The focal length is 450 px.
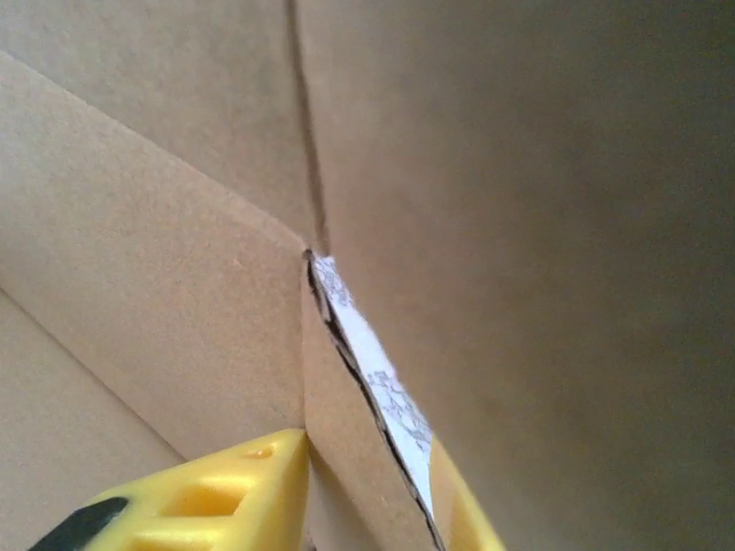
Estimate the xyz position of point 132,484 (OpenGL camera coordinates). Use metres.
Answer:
(-0.036, -0.031, -0.068)

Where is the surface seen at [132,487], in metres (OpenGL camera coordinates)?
(-0.035, -0.031, -0.067)

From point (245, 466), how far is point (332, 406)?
19 millimetres

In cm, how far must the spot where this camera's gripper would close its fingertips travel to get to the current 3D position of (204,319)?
5.0

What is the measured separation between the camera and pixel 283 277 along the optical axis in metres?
0.083

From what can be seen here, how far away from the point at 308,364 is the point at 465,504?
0.038m

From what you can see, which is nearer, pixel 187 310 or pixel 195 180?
pixel 195 180

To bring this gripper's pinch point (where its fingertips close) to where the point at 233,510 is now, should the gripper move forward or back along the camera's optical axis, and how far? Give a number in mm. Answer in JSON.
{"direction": "back", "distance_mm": 21}

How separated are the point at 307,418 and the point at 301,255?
0.121 ft

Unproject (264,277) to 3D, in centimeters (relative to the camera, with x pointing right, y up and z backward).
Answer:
(-2.0, 0.0, -8.7)

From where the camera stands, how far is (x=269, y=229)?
8.1 cm

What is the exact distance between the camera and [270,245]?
0.269 ft

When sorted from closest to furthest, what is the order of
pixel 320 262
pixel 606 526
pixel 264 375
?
1. pixel 606 526
2. pixel 320 262
3. pixel 264 375

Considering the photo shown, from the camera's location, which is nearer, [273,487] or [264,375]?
[273,487]

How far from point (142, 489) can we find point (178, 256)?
0.172ft

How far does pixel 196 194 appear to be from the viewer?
0.089 meters

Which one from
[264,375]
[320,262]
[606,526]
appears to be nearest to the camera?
[606,526]

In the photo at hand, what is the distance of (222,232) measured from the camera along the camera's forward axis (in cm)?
8.9

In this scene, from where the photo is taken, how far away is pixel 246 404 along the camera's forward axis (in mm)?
113

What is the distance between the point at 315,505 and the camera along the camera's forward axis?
0.113m

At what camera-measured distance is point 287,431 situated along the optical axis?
8.8cm

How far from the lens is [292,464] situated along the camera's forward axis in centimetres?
7.7

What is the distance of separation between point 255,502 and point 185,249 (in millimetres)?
58

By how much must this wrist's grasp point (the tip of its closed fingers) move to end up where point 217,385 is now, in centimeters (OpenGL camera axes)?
(-4.1, 0.8, -2.8)

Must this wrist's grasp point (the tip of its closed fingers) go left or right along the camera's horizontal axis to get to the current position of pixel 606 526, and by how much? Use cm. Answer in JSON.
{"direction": "right", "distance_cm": 2.9}

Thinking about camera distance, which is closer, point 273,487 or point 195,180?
point 273,487
